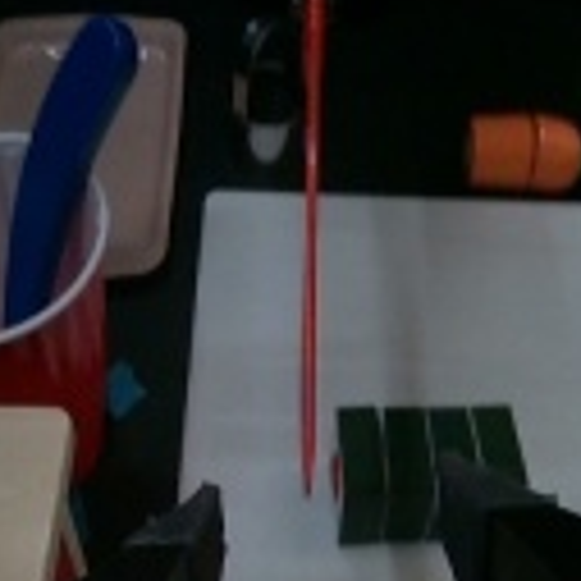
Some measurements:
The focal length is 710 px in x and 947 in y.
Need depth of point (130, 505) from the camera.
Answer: About 36.3 centimeters
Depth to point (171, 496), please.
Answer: About 36.5 centimeters
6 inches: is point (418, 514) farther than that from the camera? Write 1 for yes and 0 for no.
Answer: 1
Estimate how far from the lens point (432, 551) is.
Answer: About 33.8 centimeters
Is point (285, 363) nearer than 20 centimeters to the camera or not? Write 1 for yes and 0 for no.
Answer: 0
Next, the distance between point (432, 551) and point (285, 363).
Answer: About 11.6 centimeters
